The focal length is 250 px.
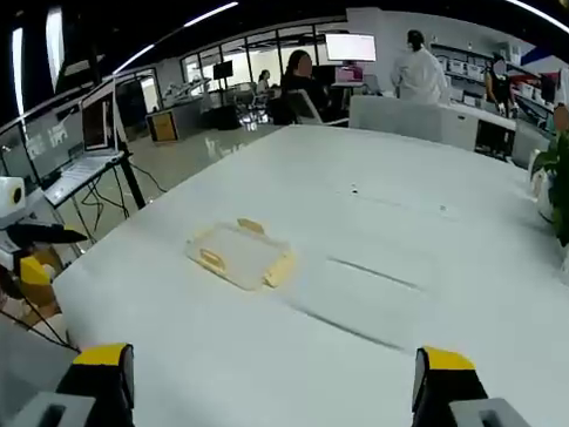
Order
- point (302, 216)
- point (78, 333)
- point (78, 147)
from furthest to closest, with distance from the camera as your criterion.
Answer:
point (78, 147) > point (302, 216) > point (78, 333)

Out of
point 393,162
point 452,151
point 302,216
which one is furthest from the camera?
point 452,151

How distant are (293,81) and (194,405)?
87.19 inches

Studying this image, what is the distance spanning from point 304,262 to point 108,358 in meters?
0.333

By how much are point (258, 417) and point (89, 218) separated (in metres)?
3.032

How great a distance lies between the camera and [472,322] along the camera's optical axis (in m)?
0.242

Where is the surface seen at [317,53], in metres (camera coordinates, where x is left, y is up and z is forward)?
(-0.753, 3.494, 4.530)

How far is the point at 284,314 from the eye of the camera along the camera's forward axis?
0.302m

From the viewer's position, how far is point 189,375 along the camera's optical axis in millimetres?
230

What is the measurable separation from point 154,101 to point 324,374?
6378 millimetres

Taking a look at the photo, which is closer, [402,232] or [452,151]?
[402,232]

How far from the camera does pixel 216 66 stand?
155.42 inches

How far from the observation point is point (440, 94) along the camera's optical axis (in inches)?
69.84

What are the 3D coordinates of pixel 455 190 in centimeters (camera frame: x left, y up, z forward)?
(-45.0, 6.7, 53.5)

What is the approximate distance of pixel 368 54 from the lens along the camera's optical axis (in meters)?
2.378

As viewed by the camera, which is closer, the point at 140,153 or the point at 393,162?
the point at 393,162

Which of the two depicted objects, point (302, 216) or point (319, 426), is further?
point (302, 216)

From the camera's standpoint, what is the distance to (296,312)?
30.5 centimetres

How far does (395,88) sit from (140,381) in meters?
2.651

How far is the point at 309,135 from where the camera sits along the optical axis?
1011 millimetres

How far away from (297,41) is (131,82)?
391.0cm

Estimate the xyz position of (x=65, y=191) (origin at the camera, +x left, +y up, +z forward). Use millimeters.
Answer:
(623, 76, 497)

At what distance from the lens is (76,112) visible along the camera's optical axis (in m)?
3.666
